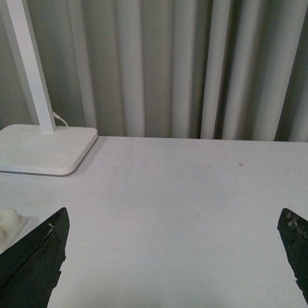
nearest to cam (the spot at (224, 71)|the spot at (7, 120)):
the spot at (224, 71)
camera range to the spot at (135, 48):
19.2 inches
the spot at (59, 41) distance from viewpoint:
20.4 inches
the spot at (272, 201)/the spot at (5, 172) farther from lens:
the spot at (5, 172)
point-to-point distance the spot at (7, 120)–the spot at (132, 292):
21.3 inches
